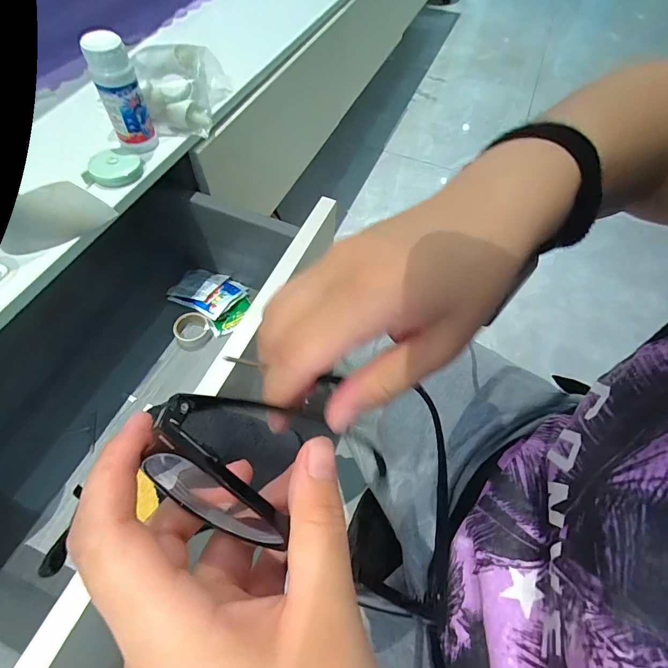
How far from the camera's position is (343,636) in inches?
4.23

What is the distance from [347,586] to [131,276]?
53.3cm

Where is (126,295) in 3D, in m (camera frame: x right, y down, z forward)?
(-0.290, -0.054, 0.543)

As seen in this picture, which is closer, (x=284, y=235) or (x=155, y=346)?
(x=284, y=235)

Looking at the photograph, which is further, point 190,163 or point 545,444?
point 190,163

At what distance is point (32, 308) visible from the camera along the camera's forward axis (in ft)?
1.600

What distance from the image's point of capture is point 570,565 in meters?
0.163

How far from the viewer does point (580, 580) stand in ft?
0.493

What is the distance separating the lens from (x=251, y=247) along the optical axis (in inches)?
20.40

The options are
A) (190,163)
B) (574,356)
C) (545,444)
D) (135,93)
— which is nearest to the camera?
(545,444)

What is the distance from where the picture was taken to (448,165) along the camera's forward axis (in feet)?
4.058

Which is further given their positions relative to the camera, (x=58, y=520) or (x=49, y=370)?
(x=49, y=370)

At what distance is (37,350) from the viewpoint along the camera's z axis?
493 mm

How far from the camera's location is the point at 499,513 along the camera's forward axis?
0.239 m

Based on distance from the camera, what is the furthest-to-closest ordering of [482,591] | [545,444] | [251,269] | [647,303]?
[647,303]
[251,269]
[545,444]
[482,591]

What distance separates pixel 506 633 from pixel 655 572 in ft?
0.324

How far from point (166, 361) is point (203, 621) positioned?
1.523ft

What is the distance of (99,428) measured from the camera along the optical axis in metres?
0.474

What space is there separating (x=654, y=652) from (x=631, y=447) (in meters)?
0.067

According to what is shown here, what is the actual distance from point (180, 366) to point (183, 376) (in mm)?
15

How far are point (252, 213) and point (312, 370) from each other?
389mm

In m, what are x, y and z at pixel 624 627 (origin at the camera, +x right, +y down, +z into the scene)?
(0.097, 0.099, 0.131)

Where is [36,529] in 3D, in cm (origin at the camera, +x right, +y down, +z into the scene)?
(-31.9, 20.9, 41.7)
